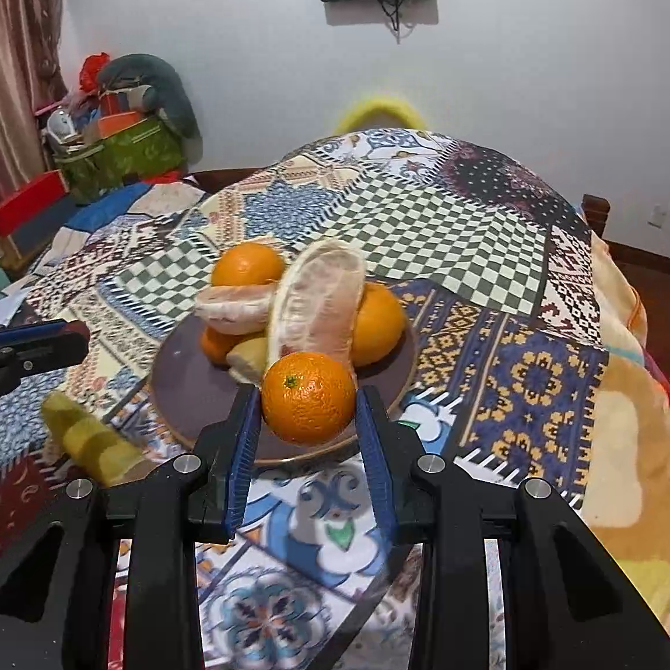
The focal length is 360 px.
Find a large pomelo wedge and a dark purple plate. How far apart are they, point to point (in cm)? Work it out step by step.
Large pomelo wedge: at (313, 310), depth ≈ 20.9 cm
Dark purple plate: at (193, 392), depth ≈ 24.6 cm
Difference across the image ≈ 10.3 cm
Depth difference = 24.6 - 20.9 = 3.7 cm
Total distance = √(difference across the image² + depth difference²) = √(10.3² + 3.7²) = 10.9 cm
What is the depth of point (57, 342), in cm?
15.1
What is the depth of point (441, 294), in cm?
30.4
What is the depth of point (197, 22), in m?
1.155
